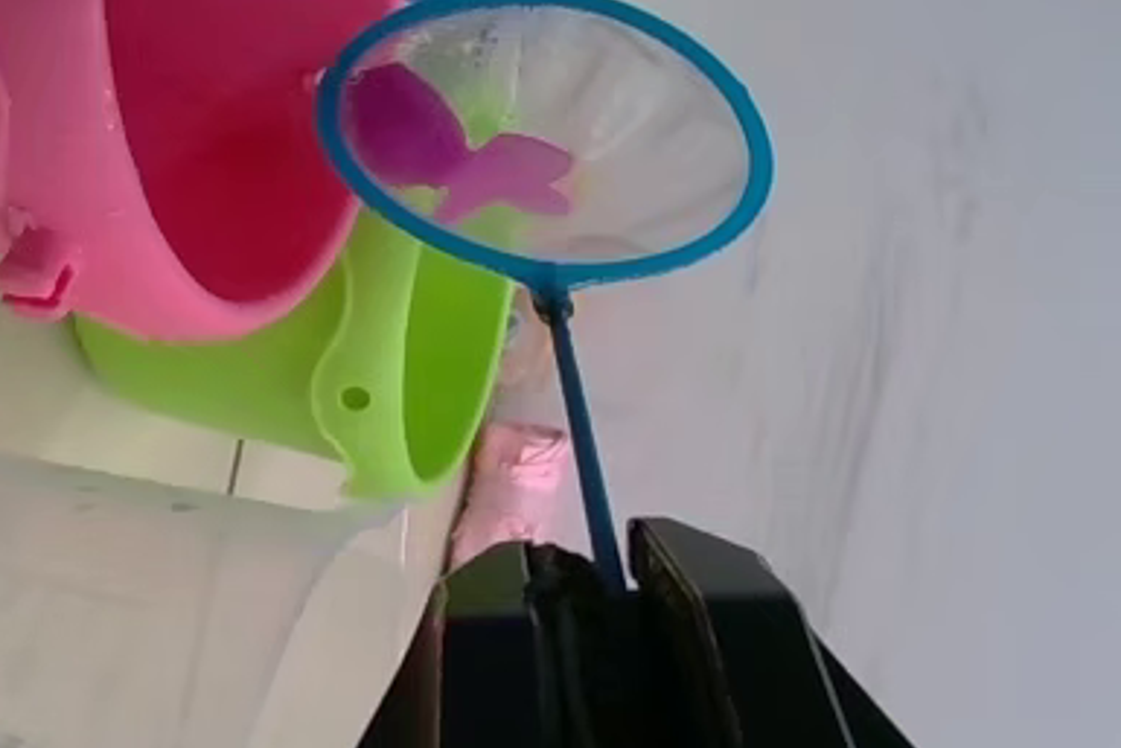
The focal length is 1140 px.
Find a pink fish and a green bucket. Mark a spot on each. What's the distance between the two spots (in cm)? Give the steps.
Pink fish: pixel (409, 138), depth ≈ 19.0 cm
Green bucket: pixel (377, 376), depth ≈ 26.9 cm
Offset in the image plane ≈ 3.6 cm
Depth offset = 26.9 − 19.0 = 7.9 cm
Total distance = √(offset in the image plane² + depth offset²) = √(3.6² + 7.9²) = 8.7 cm
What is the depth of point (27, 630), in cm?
19.5
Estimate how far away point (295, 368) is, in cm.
27.5
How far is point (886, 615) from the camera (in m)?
0.75
